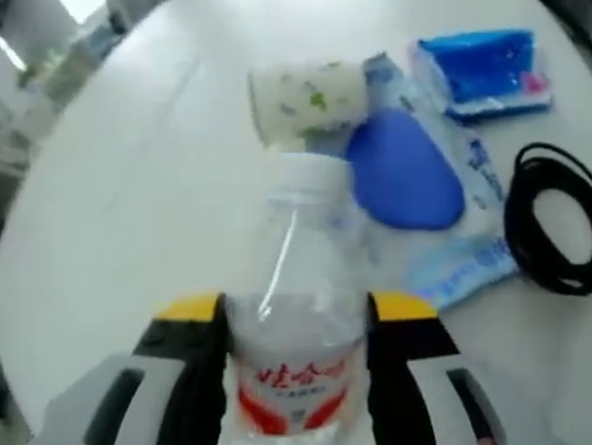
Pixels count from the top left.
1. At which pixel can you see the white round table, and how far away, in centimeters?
column 148, row 197, 28 centimeters
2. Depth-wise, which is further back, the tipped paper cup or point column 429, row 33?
Point column 429, row 33.
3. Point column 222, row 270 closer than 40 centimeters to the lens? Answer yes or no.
Yes.
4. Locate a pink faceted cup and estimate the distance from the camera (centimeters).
The camera can't see the pink faceted cup from here.
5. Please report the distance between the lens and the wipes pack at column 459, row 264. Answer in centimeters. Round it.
15 centimeters.
